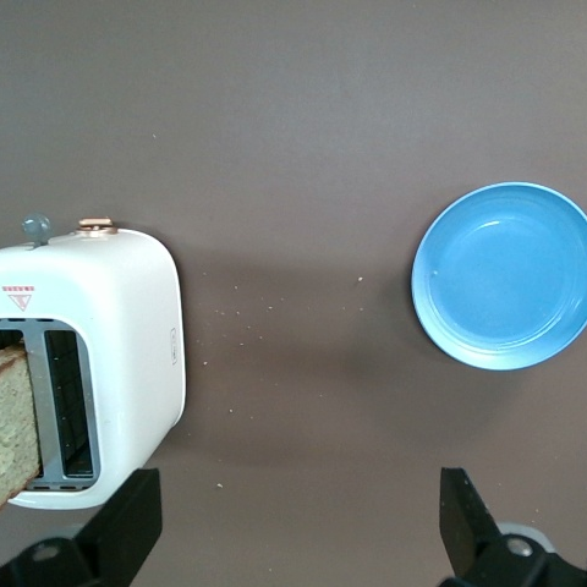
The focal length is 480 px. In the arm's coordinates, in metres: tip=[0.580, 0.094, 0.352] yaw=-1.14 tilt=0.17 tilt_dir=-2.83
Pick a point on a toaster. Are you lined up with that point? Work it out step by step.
Toaster: at (82, 368)
Spot straight below the gripper: (328, 271)
Error right in the picture ≈ -0.191 m
Error up in the picture ≈ -0.041 m
Picture right, in the arm's axes = (cos(yaw), sin(yaw)) = (cos(-1.14), sin(-1.14)) = (0.418, -0.909)
Picture up, in the arm's axes = (-sin(yaw), cos(yaw)) = (0.909, 0.418)
Move = error right * picture right + error up * picture up = -0.191 * (0.418, -0.909) + (-0.041) * (0.909, 0.418) = (-0.117, 0.156) m
Target = tip + move = (0.580, 0.094) + (-0.117, 0.156) = (0.463, 0.250) m
Distance to move = sqrt((-0.117)^2 + 0.156^2) = 0.195 m
Lined up (within 0.02 m)? 0.195 >= 0.02, so no
